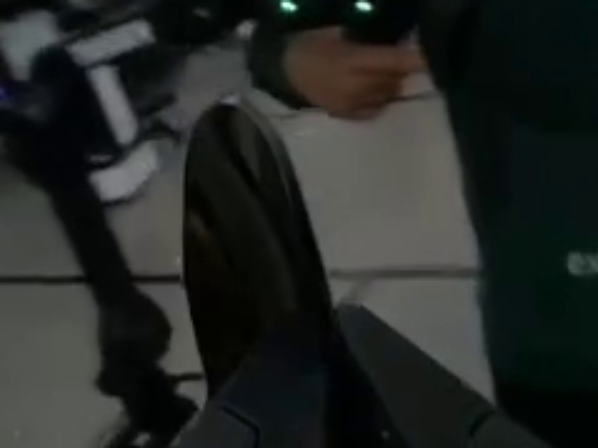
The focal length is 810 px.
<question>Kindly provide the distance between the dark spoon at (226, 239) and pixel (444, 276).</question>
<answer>2.84 metres</answer>
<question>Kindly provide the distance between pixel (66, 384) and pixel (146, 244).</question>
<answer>1.03 metres</answer>
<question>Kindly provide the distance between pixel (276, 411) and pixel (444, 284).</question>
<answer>2.83 metres</answer>
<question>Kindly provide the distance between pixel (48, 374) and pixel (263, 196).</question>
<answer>3.19 metres</answer>
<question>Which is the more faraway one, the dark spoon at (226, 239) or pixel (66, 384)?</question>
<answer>pixel (66, 384)</answer>
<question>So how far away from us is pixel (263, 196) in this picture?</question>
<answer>0.11 metres</answer>
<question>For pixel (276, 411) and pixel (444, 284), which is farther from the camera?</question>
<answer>pixel (444, 284)</answer>
